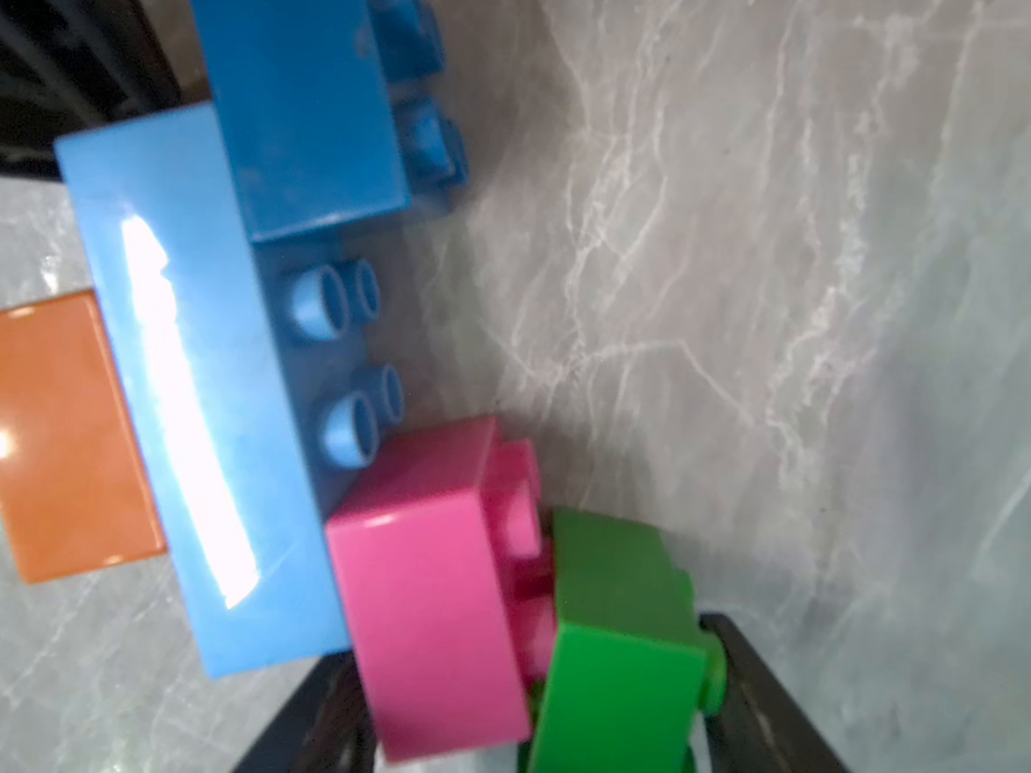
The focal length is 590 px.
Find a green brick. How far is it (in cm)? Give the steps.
Location: (638, 664)
Opposite edges: (547, 679), (719, 703)
Span in pixels = √((719 - 547)² + (703 - 679)²) = 174 px
Actual span ≈ 2.3 cm
Distance from the camera = focal length × actual span / span in pixels = 590 × 2.3 / 174 = 7.8 cm
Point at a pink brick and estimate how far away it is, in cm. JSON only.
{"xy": [438, 547], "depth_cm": 7.2}
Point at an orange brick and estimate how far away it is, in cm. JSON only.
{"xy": [52, 503], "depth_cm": 7.1}
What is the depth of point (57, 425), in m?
0.070
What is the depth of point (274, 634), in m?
0.073
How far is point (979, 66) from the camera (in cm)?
9.7
